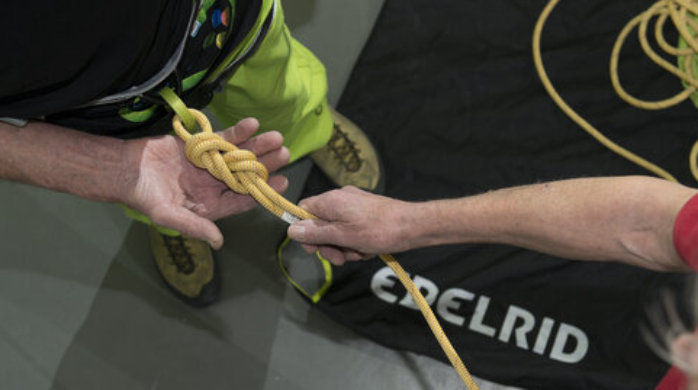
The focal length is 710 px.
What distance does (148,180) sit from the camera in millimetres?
1020

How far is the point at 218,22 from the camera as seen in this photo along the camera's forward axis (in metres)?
0.98

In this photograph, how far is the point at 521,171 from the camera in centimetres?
162

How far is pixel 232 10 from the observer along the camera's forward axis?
3.26 feet

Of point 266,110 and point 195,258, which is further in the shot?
point 195,258

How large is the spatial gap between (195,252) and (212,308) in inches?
5.6

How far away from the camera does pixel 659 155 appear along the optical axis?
5.29 feet

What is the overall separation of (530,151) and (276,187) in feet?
2.52

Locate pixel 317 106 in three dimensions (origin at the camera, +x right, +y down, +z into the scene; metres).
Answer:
(-0.06, -0.17, 1.35)

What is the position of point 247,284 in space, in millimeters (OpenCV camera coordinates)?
(-227, 202, 1589)

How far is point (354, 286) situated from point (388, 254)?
1.55 ft

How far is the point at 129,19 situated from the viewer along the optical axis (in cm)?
83

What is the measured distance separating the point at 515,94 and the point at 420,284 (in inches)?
20.2

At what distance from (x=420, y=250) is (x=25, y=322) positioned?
0.89 m

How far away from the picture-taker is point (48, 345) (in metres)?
1.56

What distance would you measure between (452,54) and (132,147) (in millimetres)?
923

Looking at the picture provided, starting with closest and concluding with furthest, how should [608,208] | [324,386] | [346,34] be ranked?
[608,208] < [324,386] < [346,34]

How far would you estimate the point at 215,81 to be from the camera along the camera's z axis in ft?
3.56

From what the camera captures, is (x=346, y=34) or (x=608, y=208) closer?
(x=608, y=208)

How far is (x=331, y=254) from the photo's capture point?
43.2 inches

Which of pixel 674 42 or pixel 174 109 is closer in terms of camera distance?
pixel 174 109

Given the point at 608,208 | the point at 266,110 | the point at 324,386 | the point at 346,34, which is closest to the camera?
the point at 608,208

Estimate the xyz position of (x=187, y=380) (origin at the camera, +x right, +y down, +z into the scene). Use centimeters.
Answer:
(-35, 40, 152)
